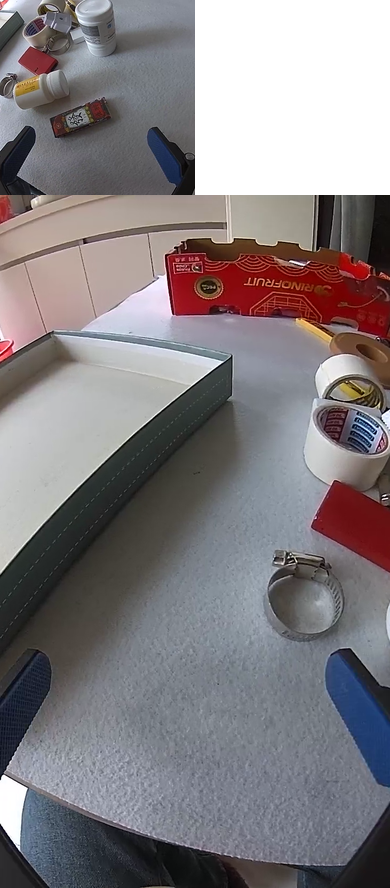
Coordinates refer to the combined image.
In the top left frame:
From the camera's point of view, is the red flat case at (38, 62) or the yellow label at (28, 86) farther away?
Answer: The red flat case.
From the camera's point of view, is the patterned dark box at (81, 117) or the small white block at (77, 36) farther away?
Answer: The small white block.
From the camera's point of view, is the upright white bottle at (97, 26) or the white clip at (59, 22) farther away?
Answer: The white clip.
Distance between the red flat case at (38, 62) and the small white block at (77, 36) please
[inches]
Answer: 2.7in.
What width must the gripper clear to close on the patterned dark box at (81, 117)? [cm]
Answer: 2.4cm.
